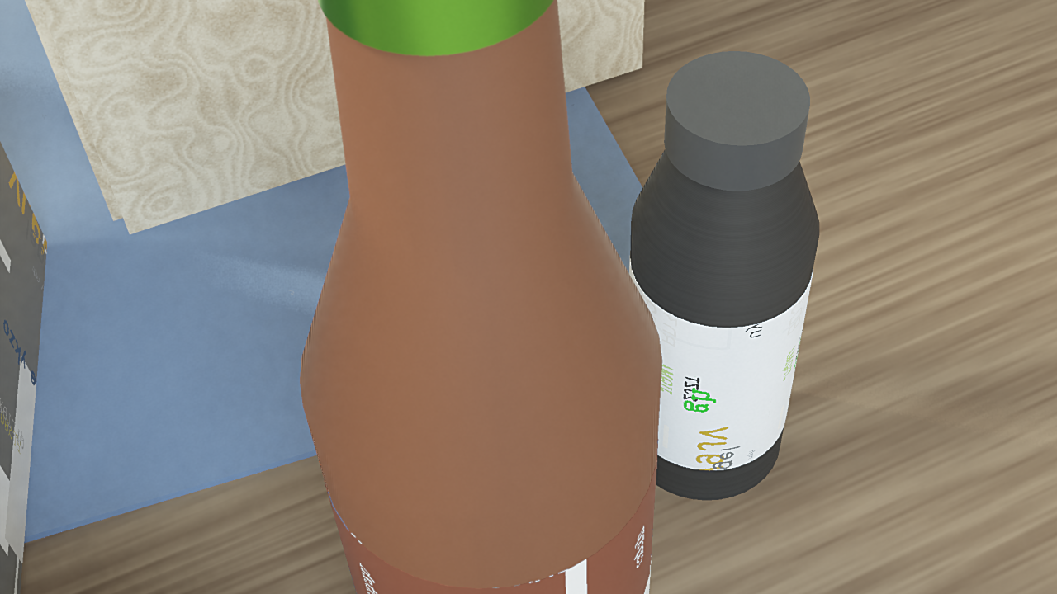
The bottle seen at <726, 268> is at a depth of 29.1 cm.
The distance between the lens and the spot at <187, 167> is 42.1 cm.
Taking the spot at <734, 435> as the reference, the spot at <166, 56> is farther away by 5.2 cm.
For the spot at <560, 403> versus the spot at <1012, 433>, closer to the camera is the spot at <560, 403>.
